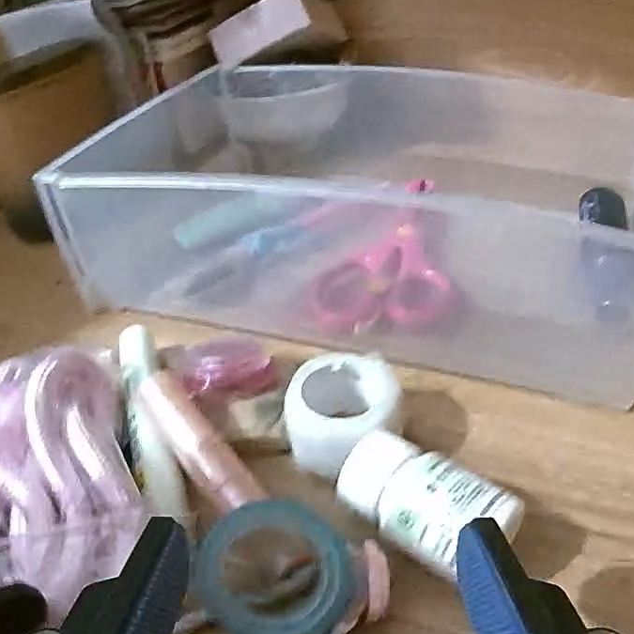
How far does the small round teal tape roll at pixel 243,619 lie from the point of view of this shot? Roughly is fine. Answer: 14 centimetres
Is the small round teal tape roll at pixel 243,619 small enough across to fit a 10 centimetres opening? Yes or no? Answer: Yes
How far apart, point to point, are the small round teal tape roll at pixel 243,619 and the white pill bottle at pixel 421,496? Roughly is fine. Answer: 6 centimetres
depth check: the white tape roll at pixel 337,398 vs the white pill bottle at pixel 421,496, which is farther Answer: The white tape roll
